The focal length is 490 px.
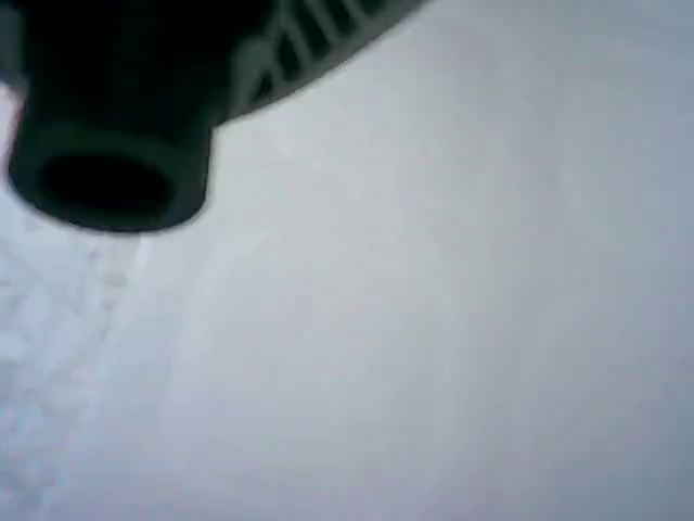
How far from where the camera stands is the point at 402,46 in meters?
0.200

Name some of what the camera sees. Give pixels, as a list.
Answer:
- black sleeve (110, 163)
